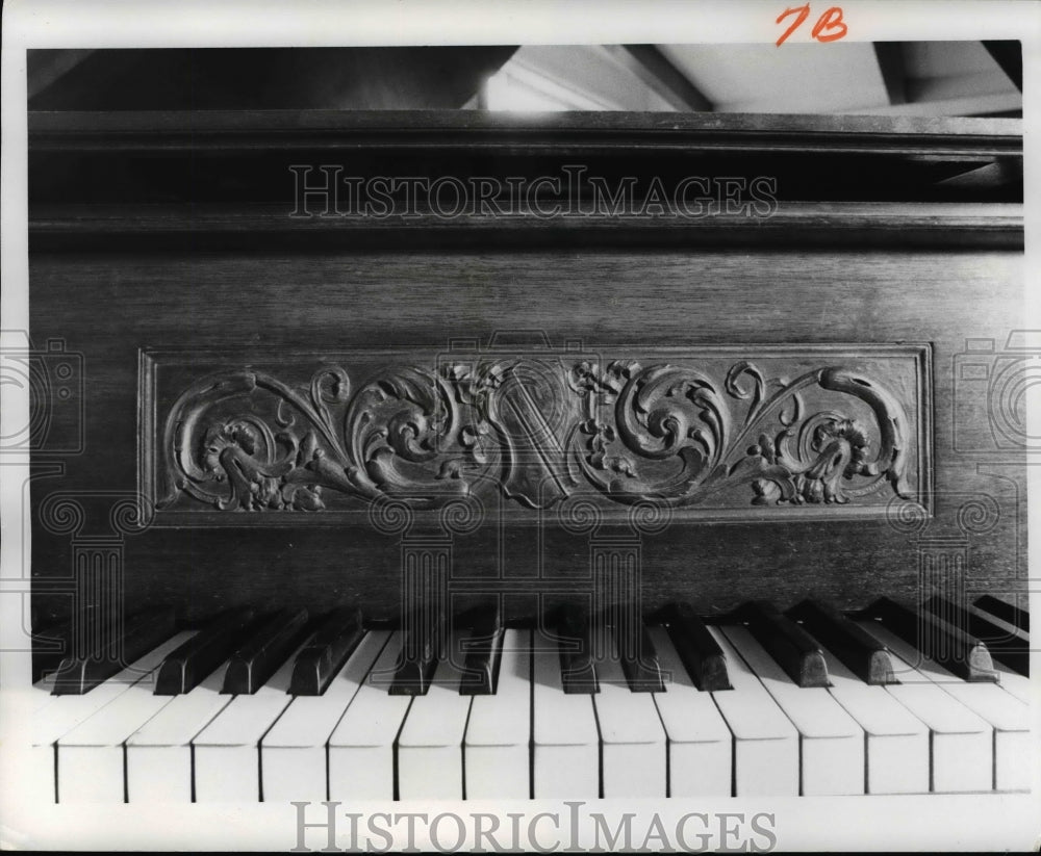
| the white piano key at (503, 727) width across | 0.9 in |
